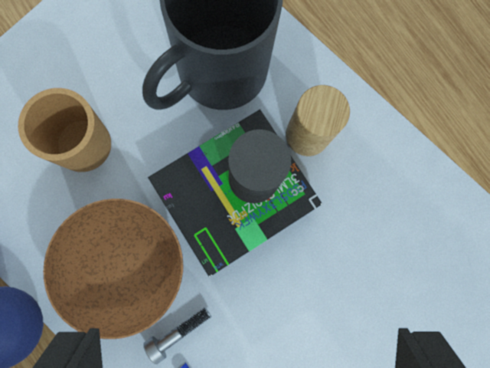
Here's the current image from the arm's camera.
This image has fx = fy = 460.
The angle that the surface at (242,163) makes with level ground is 0°.
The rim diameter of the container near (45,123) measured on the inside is 0.044m.
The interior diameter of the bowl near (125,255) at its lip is 0.094m.
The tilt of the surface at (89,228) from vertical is 33°.
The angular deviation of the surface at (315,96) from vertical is 90°.
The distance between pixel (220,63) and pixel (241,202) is 0.105m.
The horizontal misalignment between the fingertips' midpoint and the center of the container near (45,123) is 0.170m.
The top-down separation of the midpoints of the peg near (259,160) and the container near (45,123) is 0.142m.
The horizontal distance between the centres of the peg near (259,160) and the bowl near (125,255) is 0.118m.
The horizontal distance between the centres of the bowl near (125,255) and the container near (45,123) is 0.105m.
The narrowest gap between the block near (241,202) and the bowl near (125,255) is 0.005m.
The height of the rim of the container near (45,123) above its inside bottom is 0.057m.
